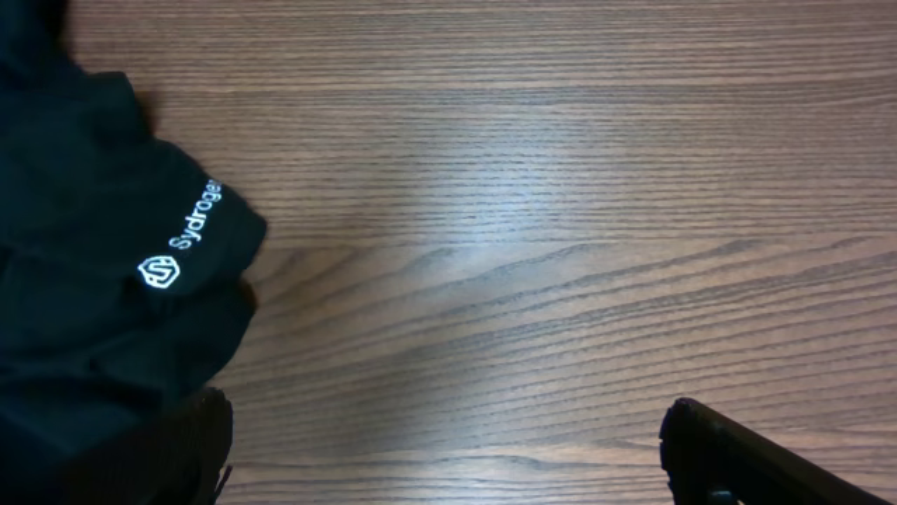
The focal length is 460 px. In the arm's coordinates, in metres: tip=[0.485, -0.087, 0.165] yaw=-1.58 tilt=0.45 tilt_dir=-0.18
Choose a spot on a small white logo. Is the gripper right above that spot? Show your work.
Small white logo: at (160, 268)
Spot straight below the gripper: (424, 309)
Error right in the image ≈ -0.126 m
Error up in the image ≈ 0.025 m
Image right, in the arm's axes = (cos(yaw), sin(yaw)) = (cos(-1.58), sin(-1.58)) = (-0.009, -1.000)
Image up, in the arm's axes = (-sin(yaw), cos(yaw)) = (1.000, -0.009)
Move = error right × image right + error up × image up = -0.126 × (-0.009, -1.000) + 0.025 × (1.000, -0.009) = (0.026, 0.126) m
Goal = tip + move = (0.485, -0.087) + (0.026, 0.126) = (0.511, 0.039) m
Length of the move = √(0.026² + 0.126²) = 0.129 m
Lined up (within 0.02 m)? 0.129 ≥ 0.02, so no
